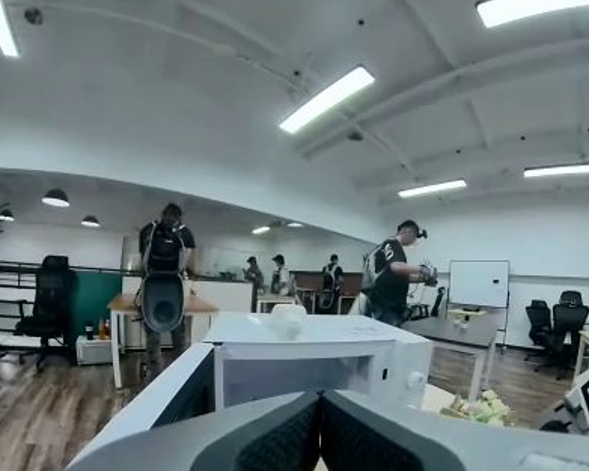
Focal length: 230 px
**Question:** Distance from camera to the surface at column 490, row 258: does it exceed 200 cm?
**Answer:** Yes

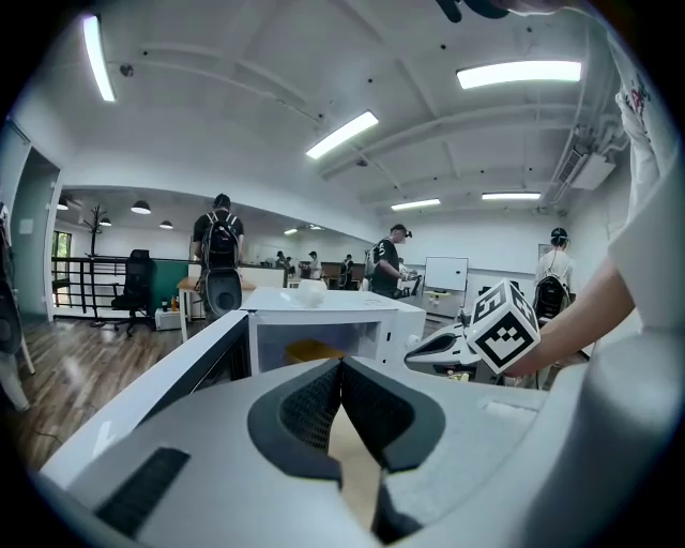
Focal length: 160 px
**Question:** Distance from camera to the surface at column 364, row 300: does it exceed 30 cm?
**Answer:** Yes

